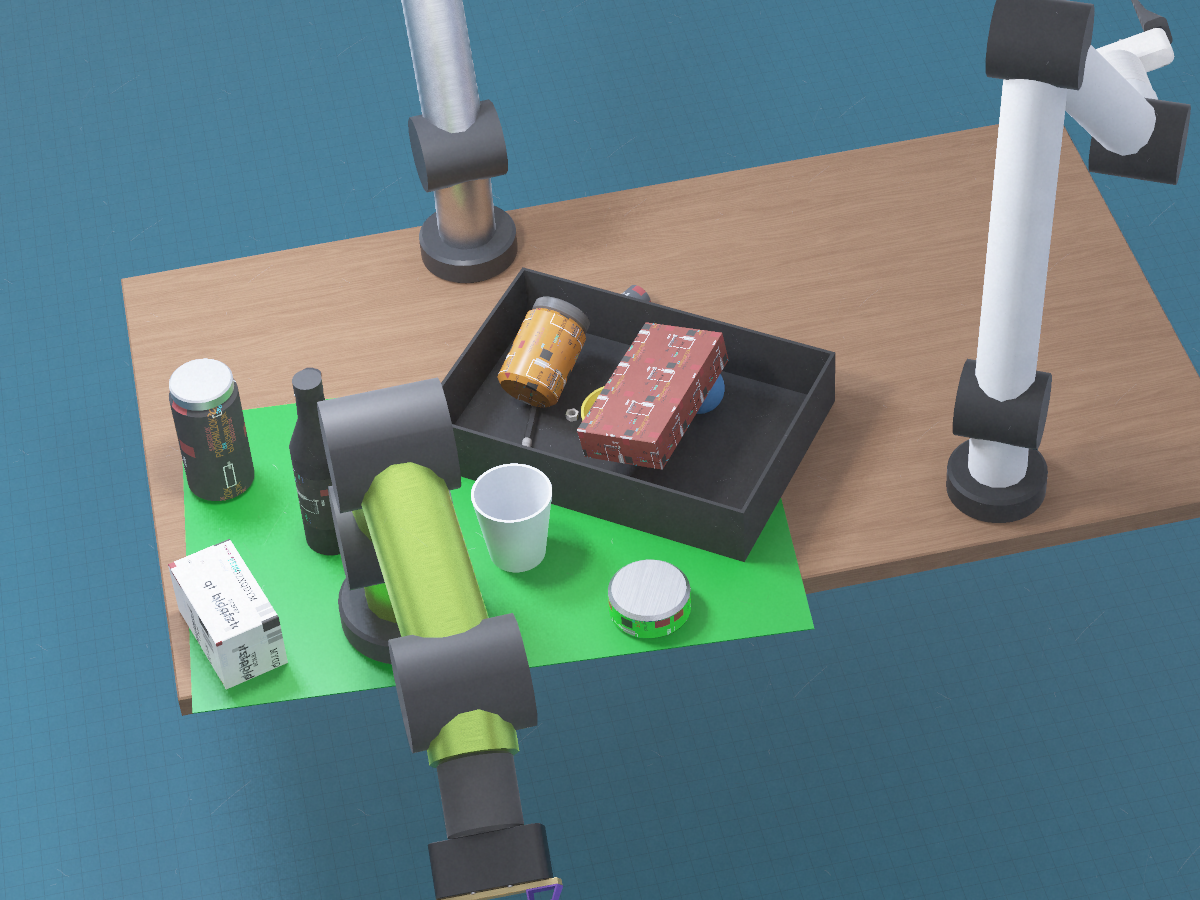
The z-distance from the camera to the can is 2.8 m.
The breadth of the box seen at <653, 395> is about 0.1 m.
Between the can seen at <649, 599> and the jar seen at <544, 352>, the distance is 0.3 m.
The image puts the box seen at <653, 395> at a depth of 2.9 m.
